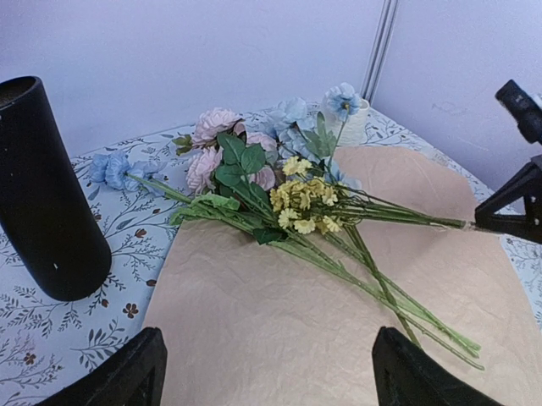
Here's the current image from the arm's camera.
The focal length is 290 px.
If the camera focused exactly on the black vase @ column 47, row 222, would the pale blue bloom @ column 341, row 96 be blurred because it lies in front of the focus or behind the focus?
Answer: behind the focus
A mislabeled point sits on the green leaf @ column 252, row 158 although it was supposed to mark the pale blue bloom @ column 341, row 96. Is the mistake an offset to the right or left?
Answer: left
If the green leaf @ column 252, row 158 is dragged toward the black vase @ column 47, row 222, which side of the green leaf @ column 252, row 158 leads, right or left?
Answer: left
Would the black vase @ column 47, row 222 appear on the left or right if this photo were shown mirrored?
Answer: right
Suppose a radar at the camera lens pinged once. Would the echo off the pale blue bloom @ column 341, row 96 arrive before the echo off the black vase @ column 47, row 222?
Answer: no
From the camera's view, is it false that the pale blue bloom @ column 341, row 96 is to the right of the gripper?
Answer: no
